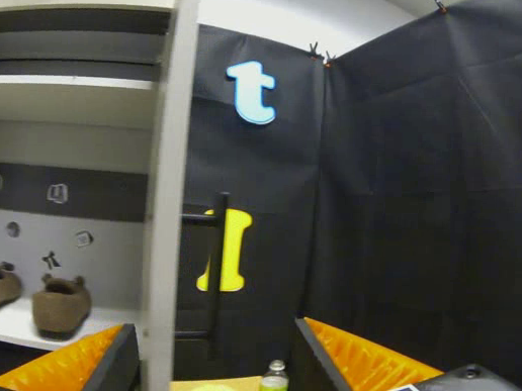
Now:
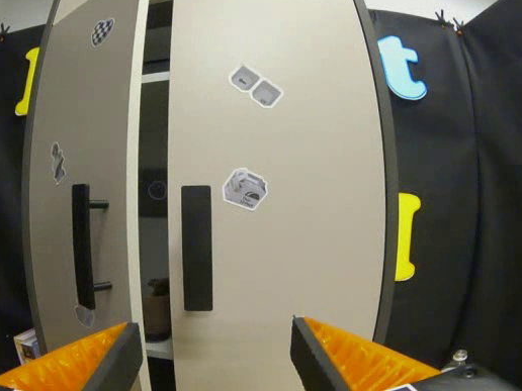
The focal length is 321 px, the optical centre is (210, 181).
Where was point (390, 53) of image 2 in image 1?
[247, 77]
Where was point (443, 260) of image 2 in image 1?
[273, 275]
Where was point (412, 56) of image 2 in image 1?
[269, 82]
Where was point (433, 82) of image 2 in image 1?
[284, 109]
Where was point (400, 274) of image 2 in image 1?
[227, 285]
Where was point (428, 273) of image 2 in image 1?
[257, 286]
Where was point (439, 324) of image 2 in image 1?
[274, 336]
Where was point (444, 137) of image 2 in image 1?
[284, 161]
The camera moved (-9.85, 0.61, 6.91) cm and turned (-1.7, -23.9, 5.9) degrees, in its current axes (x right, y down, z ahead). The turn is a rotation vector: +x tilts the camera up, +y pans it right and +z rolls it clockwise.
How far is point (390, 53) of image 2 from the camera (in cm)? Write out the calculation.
In image 1: (247, 77)
Lens distortion: too large to triangulate
Depth by eye ≈ 97.8 cm
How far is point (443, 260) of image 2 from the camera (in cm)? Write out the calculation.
In image 1: (273, 275)
Lens distortion: too large to triangulate
Depth by eye ≈ 87.8 cm
